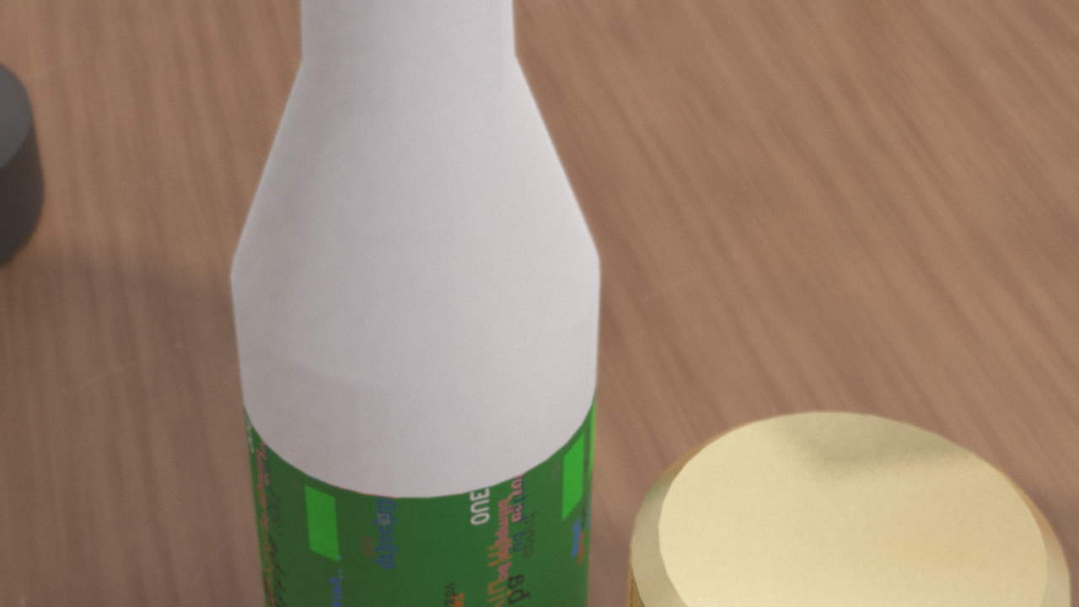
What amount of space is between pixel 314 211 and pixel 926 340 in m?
0.270

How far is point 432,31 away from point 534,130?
30 mm

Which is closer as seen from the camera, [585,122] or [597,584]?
[597,584]

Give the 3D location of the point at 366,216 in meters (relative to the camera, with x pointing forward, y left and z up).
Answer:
(0.294, 0.026, 0.013)

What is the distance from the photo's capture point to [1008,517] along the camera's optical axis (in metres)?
0.304

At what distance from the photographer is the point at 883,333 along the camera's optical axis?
53.2cm

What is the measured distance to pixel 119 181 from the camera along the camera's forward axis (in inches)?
22.93

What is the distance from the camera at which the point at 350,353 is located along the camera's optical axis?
11.86 inches

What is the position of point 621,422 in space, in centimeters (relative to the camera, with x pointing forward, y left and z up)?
(50.3, -2.1, -3.0)

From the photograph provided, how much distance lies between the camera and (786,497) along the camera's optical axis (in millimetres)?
307

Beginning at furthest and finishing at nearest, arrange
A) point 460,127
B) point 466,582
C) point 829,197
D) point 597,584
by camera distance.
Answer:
point 829,197
point 597,584
point 466,582
point 460,127

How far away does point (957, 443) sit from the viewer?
49.8 centimetres

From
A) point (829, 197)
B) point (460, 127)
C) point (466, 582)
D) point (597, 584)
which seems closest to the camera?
point (460, 127)

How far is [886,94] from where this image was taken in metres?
0.624

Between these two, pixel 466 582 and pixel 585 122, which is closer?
pixel 466 582

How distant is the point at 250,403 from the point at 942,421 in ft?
0.765

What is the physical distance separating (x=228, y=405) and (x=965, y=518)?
0.815 ft

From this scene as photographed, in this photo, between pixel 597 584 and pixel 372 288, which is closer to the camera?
pixel 372 288

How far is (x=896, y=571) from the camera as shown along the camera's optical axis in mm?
295

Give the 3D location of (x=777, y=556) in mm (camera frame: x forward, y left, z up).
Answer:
(297, -35, -38)

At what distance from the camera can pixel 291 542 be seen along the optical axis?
1.096ft

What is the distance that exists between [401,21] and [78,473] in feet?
0.790

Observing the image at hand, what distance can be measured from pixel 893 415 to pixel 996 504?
201 mm
